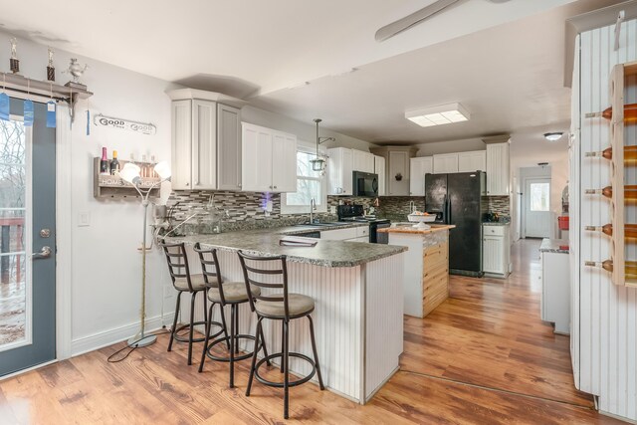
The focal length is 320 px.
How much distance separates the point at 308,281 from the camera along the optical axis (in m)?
2.27

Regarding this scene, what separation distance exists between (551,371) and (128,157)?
12.9ft

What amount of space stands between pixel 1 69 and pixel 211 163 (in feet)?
5.38

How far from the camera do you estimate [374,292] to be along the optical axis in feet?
6.86

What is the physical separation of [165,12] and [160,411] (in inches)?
102

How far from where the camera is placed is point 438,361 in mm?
2514

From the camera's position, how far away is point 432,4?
197 cm

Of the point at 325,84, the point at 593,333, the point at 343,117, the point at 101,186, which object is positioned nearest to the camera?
the point at 593,333

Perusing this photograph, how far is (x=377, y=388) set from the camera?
2.12 meters

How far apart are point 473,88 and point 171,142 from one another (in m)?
3.25

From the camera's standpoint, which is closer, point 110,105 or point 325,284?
point 325,284

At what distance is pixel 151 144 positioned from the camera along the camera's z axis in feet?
10.3

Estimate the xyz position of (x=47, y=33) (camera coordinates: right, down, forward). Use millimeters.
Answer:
(-2032, -1342, 2385)

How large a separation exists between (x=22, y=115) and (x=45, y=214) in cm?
76

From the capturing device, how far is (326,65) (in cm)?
302

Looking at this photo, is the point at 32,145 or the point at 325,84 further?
the point at 325,84

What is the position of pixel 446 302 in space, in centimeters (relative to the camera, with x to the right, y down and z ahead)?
(163, 114, 407)

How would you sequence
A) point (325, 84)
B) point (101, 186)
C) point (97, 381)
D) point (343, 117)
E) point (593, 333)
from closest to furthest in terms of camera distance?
point (593, 333)
point (97, 381)
point (101, 186)
point (325, 84)
point (343, 117)

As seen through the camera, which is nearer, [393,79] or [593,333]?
[593,333]

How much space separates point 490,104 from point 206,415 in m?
4.33

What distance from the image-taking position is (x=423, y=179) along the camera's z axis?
6297mm

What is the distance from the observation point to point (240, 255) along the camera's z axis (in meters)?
2.01

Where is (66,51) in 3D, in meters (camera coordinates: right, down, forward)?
(-2.09, -1.34, 2.64)
